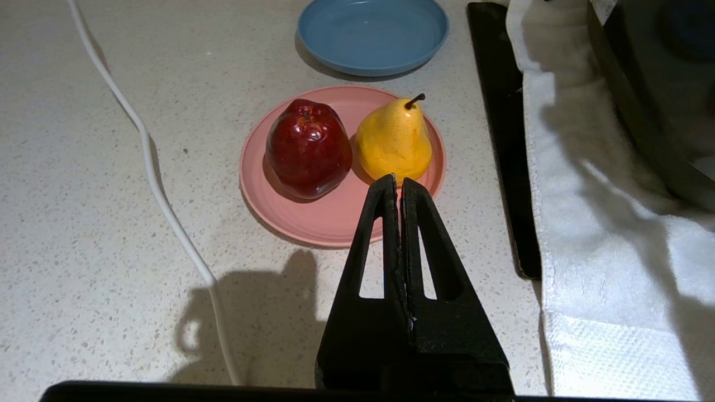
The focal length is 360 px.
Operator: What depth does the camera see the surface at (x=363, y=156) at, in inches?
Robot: That's 11.7 in.
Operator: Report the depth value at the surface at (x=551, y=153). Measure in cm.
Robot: Approximately 34.9 cm.
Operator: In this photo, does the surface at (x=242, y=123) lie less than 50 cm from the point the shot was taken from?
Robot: yep
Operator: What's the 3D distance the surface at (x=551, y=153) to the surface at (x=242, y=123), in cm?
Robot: It comes to 30.9 cm.
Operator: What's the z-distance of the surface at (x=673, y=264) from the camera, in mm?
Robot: Approximately 284 mm.
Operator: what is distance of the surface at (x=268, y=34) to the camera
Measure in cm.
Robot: Looks like 45.2 cm.
